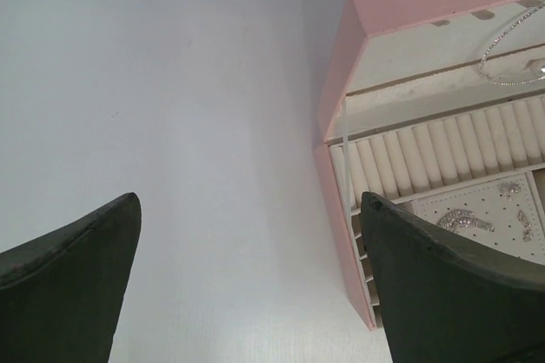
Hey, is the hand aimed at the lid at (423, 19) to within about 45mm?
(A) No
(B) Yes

(A) No

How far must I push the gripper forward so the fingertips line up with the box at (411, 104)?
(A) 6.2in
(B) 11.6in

(A) 6.2in

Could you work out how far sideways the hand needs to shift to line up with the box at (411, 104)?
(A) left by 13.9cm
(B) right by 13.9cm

(B) right by 13.9cm

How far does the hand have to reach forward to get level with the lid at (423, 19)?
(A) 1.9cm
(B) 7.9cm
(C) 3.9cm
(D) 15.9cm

(B) 7.9cm

